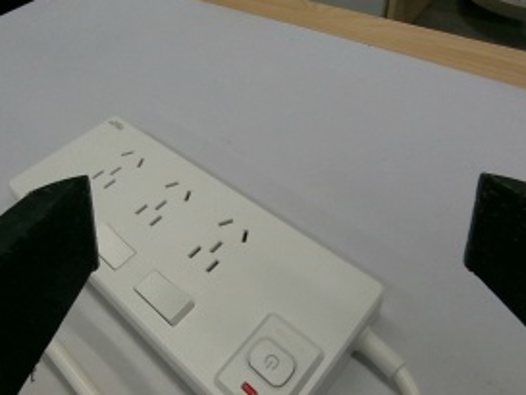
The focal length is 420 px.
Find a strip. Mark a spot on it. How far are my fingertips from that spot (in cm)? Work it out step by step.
Where the fingertips would meet: pixel (276, 195), depth ≈ 11.2 cm
Strip: pixel (203, 259), depth ≈ 20.5 cm
Ahead = object depth - fingertip depth = 20.5 - 11.2 = 9.3 cm
Right of the fingertips ≈ -2.8 cm
Down from the fingertips ≈ 3.8 cm
Total distance = √(ahead² + right² + down²) = √(9.3² + (-2.8)² + 3.8²) = 10.4 cm
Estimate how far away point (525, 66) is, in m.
0.367
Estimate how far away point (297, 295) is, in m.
0.188
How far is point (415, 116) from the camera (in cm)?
30.7
